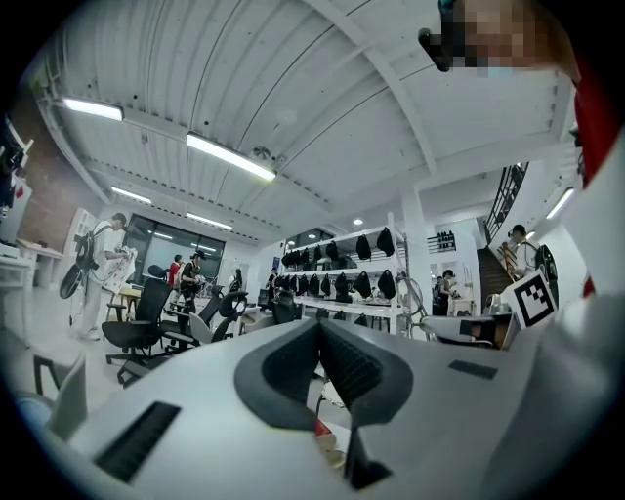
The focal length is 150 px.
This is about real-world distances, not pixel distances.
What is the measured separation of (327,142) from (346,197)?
1.204 meters

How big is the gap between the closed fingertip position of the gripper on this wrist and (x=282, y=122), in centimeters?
167.9

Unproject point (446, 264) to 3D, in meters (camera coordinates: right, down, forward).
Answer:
(5.990, 0.713, 5.367)

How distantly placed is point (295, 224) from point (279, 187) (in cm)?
163.9

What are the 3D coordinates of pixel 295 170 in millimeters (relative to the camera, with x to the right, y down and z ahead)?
(-301, -1211, 2113)

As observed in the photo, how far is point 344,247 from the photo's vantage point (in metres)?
2.114

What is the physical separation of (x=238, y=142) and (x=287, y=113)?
955 mm

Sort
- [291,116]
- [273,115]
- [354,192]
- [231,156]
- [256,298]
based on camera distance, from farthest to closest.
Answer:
[256,298]
[354,192]
[231,156]
[273,115]
[291,116]

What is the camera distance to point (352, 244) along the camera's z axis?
76.87 inches

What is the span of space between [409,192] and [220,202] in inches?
148.98

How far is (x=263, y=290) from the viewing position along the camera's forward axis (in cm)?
462.4

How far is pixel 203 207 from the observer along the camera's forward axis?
2.953 m

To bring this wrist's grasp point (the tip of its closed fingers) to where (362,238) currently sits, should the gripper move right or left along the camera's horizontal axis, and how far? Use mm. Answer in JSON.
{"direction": "right", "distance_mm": 507}

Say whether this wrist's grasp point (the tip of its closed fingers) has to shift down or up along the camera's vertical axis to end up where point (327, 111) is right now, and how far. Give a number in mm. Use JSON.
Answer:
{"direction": "up", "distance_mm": 1490}

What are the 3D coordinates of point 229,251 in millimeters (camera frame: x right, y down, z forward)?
(-2716, 94, 4280)

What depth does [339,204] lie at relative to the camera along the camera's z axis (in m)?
2.744

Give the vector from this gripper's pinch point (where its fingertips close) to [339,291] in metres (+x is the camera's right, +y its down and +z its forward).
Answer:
(0.260, 0.419, 1.457)

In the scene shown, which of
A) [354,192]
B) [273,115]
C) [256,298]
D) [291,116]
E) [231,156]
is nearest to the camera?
[291,116]

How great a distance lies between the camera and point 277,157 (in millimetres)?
1874

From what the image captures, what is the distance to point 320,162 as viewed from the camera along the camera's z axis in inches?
76.12

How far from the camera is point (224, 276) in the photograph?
4124 mm

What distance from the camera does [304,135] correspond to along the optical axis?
152.0 cm

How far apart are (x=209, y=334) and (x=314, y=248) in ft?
5.258

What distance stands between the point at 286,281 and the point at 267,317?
2.386 feet

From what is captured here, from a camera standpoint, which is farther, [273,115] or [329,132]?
[329,132]

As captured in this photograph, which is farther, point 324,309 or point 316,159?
point 316,159
